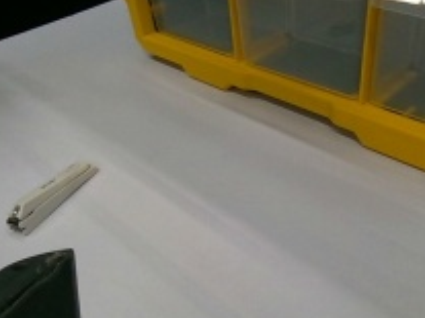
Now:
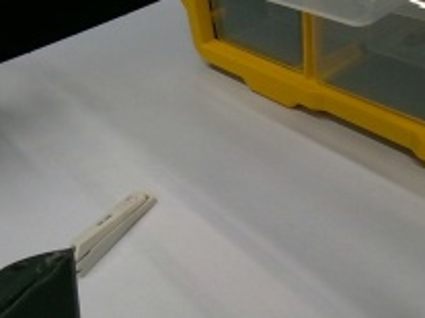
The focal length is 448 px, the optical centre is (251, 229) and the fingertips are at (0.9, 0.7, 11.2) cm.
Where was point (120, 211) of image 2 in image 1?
[62, 177]
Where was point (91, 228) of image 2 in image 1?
[34, 191]
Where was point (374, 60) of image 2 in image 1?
[300, 46]
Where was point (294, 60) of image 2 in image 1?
[227, 47]
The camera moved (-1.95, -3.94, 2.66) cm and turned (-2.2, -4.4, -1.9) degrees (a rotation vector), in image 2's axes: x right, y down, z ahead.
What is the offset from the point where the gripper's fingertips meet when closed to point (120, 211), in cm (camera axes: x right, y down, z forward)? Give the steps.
Match in image 1: (62, 177)
Lens distortion: small
Corrected for the turn = (62, 177) rotated by (2.2, 4.4, 1.9) degrees = (102, 156)
Shift in y = 156 − 211 = -55 px
Pixels from centre = 156 − 229 = -73 px
Depth = (focal length × move down − pixels from centre × move ahead) ÷ shift = (448 × (-3.94) − (-73) × 2.66) ÷ (-55) = (-1765.12 − (-194.18)) ÷ (-55) = -1570.94 ÷ (-55) = 28.6 cm
Right of the camera = (x − centre x) × depth ÷ focal length = (120 − 251) × 28.6 ÷ 448 = -8.4 cm
Down from the camera = (y − centre y) × depth ÷ focal length = (211 − 229) × 28.6 ÷ 448 = -1.1 cm
From the fingertips = (right, down, depth) − fingertips = (-8.4, -1.1, 28.6) − (0.9, 0.7, 11.2) = (-9.3, -1.8, 17.4) cm
Is that point where the fingertips would close? no
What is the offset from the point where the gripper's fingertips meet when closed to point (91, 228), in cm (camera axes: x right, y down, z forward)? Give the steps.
Match in image 1: (34, 191)
Lens distortion: small
Corrected for the turn = (34, 191) rotated by (2.2, 4.4, 1.9) degrees = (76, 169)
Shift in y = 169 − 228 = -59 px
Pixels from centre = 169 − 229 = -60 px
Depth = (focal length × move down − pixels from centre × move ahead) ÷ shift = (448 × (-3.94) − (-60) × 2.66) ÷ (-59) = (-1765.12 − (-159.6)) ÷ (-59) = -1605.52 ÷ (-59) = 27.2 cm
Right of the camera = (x − centre x) × depth ÷ focal length = (91 − 251) × 27.2 ÷ 448 = -9.7 cm
Down from the camera = (y − centre y) × depth ÷ focal length = (228 − 229) × 27.2 ÷ 448 = -0.1 cm
From the fingertips = (right, down, depth) − fingertips = (-9.7, -0.1, 27.2) − (0.9, 0.7, 11.2) = (-10.6, -0.8, 16.0) cm
Is that point where the fingertips would close? no
